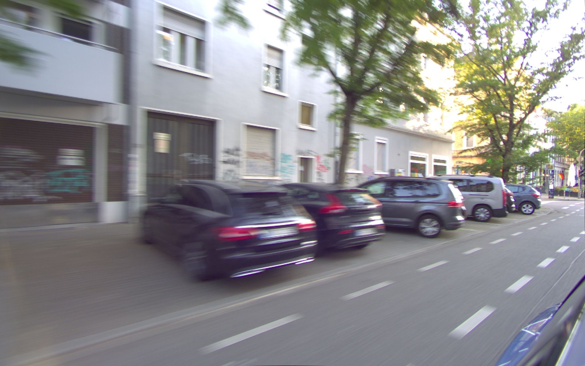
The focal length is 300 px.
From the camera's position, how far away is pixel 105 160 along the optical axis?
8.74 meters

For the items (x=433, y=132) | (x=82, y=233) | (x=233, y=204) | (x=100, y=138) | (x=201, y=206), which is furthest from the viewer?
(x=433, y=132)

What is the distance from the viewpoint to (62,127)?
8143mm

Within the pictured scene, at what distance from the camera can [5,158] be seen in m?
7.41

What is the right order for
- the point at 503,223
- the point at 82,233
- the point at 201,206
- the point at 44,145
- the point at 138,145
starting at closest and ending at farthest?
1. the point at 201,206
2. the point at 82,233
3. the point at 44,145
4. the point at 138,145
5. the point at 503,223

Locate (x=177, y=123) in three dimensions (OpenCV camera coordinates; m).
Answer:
(-3.76, -1.83, 10.23)

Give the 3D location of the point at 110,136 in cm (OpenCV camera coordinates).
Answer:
(-518, -122, 881)

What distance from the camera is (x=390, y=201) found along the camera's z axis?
8.88 metres

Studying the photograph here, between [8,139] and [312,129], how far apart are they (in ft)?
34.5

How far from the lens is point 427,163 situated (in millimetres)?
21493

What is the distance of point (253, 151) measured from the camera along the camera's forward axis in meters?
12.2

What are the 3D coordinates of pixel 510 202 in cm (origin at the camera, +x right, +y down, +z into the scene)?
(997, 99, 1359)

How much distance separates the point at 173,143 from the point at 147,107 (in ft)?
4.38

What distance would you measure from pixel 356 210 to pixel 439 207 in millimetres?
3745

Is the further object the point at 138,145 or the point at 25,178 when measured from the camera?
the point at 138,145

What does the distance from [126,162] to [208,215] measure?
6.12m

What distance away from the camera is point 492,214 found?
11882mm

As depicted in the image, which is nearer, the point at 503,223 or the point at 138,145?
the point at 138,145

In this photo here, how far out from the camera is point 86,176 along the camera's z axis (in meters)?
8.54

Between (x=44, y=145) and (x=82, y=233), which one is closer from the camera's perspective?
(x=82, y=233)

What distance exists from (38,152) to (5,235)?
6.89 ft

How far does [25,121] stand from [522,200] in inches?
805

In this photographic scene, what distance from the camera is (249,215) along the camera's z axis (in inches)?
165
